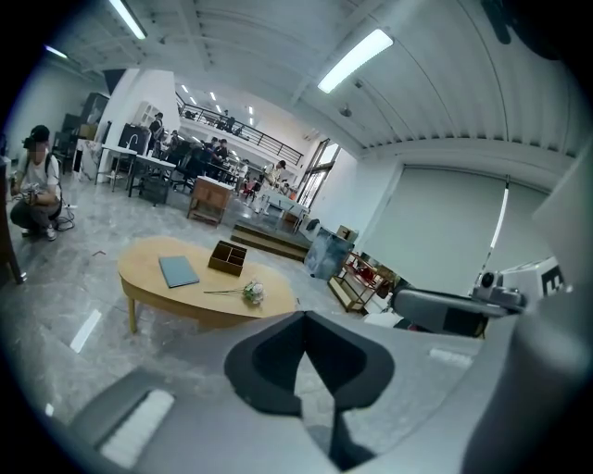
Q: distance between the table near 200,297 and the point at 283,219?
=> 4.14 metres
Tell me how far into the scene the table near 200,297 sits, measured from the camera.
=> 0.50 metres
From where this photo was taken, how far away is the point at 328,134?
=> 2.43 metres
